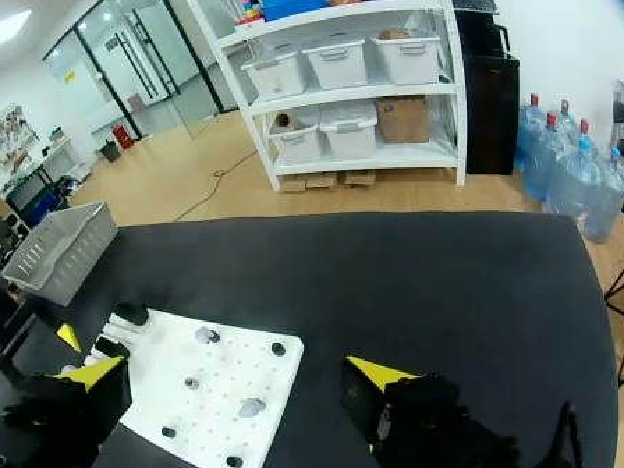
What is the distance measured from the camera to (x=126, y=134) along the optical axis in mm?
3527

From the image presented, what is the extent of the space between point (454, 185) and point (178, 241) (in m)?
1.53

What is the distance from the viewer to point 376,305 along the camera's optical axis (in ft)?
0.99

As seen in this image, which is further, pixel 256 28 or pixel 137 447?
pixel 256 28

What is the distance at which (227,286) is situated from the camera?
14.31 inches

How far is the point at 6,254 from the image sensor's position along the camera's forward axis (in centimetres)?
127.1

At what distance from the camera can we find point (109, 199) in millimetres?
2508

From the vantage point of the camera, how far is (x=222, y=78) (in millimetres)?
3088

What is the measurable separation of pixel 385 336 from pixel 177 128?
3987mm

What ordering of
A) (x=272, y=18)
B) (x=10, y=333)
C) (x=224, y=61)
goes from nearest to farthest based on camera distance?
(x=10, y=333)
(x=272, y=18)
(x=224, y=61)

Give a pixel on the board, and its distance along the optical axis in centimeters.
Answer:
[216, 401], 24.6 centimeters

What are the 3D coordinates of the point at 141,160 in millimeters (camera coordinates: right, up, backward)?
(-1980, 928, -3023)

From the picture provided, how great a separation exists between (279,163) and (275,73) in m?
0.61

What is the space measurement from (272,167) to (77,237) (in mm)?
1414

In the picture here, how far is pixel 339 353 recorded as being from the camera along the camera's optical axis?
0.888ft

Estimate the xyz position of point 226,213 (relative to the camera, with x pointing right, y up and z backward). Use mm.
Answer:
(-538, 132, -1814)

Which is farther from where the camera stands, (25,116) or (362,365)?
(25,116)

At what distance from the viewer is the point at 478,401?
0.666ft
